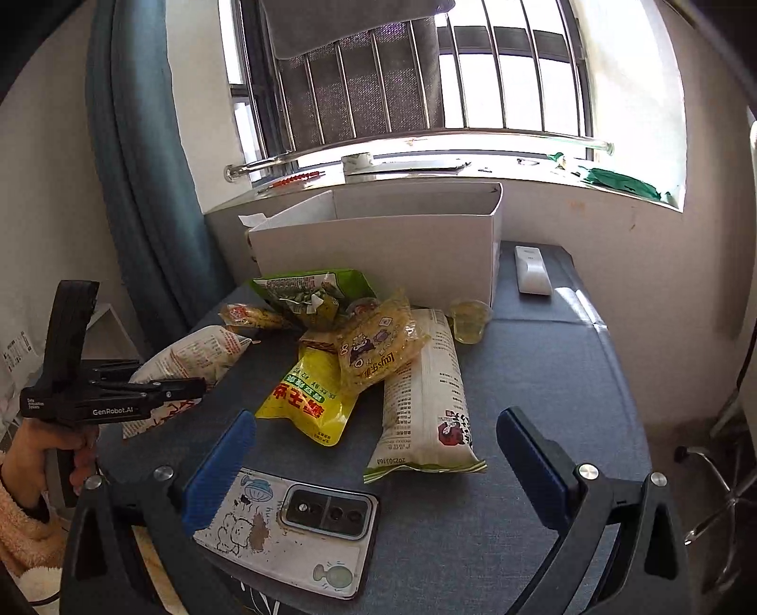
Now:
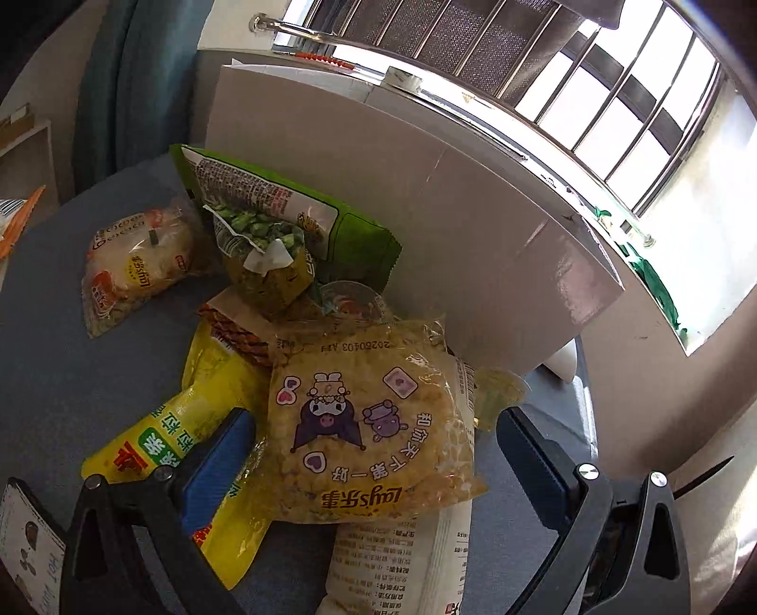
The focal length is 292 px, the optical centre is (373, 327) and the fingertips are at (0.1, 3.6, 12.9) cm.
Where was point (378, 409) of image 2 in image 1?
[378, 334]
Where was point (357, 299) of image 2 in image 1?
[366, 304]
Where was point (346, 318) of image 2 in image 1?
[361, 314]
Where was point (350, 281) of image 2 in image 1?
[359, 299]
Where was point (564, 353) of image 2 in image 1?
[530, 277]
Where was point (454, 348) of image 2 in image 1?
[427, 305]
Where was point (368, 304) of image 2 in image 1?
[371, 304]
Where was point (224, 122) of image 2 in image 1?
[266, 261]
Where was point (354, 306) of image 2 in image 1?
[365, 308]
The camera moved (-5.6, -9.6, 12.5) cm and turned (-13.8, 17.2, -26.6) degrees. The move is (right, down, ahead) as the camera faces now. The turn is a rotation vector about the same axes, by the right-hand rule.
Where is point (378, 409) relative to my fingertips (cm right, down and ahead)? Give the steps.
Same point in image 1: (378, 334)
Lens distortion: small
With the camera's turn undone = (378, 334) rotated by (13.8, -17.2, 26.6) degrees = (303, 244)
Disparity in y = 244 - 409 = -165 px
Pixels from centre = 244 - 327 = -83 px
Depth = (focal length * move down - pixels from centre * move ahead) / disparity = (292 * (-9.6) - (-83) * 12.5) / (-165) = (-2803.2 - (-1037.5)) / (-165) = -1765.7 / (-165) = 10.7 cm
Right of the camera = (x - centre x) * depth / focal length = (378 - 373) * 10.7 / 292 = 0.2 cm
Down from the camera = (y - centre y) * depth / focal length = (409 - 327) * 10.7 / 292 = 3.0 cm
Offset = (right, down, depth) - fingertips = (0.2, 3.0, 10.7) - (0.1, 3.6, 12.9) = (0.1, -0.6, -2.2) cm
Between the fingers? maybe
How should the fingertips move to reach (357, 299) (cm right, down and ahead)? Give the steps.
Same point in image 1: (366, 304)
Lens distortion: small
With the camera's turn undone = (366, 304) rotated by (13.8, -17.2, 26.6) degrees = (305, 207)
Disparity in y = 207 - 299 = -92 px
Pixels from centre = 207 - 327 = -120 px
Depth = (focal length * move down - pixels from centre * move ahead) / disparity = (292 * (-9.6) - (-120) * 12.5) / (-92) = (-2803.2 - (-1500)) / (-92) = -1303.2 / (-92) = 14.2 cm
Right of the camera = (x - centre x) * depth / focal length = (357 - 373) * 14.2 / 292 = -0.8 cm
Down from the camera = (y - centre y) * depth / focal length = (299 - 327) * 14.2 / 292 = -1.4 cm
Offset = (right, down, depth) - fingertips = (-0.8, -1.4, 14.2) - (0.1, 3.6, 12.9) = (-0.9, -5.0, 1.3) cm
Between the fingers? no
